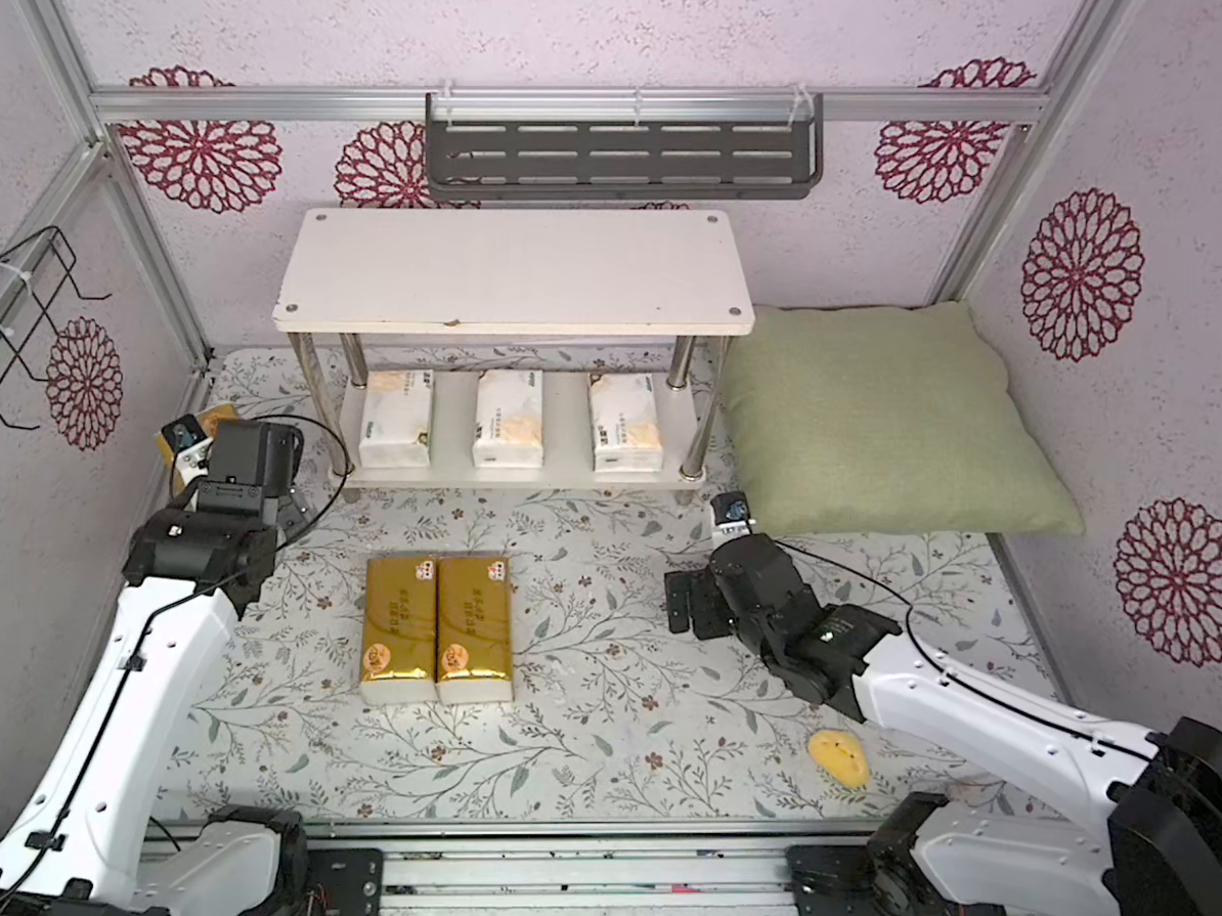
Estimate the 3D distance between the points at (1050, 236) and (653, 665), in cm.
75.5
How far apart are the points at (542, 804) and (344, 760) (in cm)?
22.2
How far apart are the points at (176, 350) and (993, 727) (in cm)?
118.1
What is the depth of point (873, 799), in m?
0.81
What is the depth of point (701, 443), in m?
0.96
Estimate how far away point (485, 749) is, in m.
0.85
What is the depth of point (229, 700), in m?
0.88
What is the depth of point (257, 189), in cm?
105.5
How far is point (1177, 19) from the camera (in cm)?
79.2
